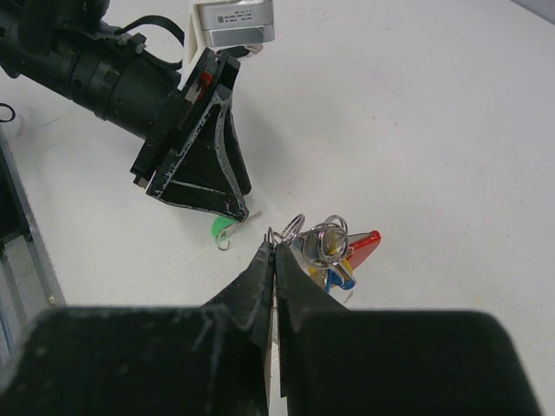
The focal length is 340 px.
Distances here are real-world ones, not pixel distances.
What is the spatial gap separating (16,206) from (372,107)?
437 mm

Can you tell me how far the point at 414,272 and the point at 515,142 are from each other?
20.3 cm

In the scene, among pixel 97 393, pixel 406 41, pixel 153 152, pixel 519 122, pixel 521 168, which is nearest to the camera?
pixel 97 393

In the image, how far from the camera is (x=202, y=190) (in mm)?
271

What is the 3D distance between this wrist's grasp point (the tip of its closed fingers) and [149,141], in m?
0.133

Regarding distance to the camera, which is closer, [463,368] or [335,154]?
[463,368]

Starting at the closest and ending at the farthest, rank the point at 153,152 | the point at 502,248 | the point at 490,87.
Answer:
the point at 153,152 → the point at 502,248 → the point at 490,87

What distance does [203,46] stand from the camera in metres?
0.198

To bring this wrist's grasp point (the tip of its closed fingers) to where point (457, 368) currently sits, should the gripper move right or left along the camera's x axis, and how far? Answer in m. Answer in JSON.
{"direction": "right", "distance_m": 0.018}

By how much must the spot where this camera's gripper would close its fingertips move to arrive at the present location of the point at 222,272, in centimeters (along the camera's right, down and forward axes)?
(-5.5, 4.4, 18.8)

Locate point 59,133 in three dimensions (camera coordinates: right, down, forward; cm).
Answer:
(-28.5, -10.0, 43.5)

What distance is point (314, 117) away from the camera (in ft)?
1.365

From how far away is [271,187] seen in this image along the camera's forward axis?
1.235 feet

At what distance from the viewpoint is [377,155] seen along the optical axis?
38.5cm

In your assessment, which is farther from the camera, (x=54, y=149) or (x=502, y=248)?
(x=54, y=149)

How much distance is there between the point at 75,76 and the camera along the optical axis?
21.1 cm

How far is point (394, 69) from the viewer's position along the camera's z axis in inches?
17.42

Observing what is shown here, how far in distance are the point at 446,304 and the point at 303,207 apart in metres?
0.165

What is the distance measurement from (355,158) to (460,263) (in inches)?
6.10

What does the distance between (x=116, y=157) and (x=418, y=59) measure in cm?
41.0

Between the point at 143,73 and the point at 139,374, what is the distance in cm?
22.7

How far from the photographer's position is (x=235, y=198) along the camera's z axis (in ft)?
0.918

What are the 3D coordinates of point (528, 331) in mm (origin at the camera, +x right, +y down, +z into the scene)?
(220, 107, 294)

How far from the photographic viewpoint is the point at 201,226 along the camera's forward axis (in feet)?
1.185

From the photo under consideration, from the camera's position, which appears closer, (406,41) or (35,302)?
(35,302)

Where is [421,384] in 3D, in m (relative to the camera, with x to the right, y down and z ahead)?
(0.013, 0.016, 0.030)

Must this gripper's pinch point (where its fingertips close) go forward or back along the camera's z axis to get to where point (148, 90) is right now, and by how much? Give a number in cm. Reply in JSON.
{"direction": "forward", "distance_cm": 6.9}
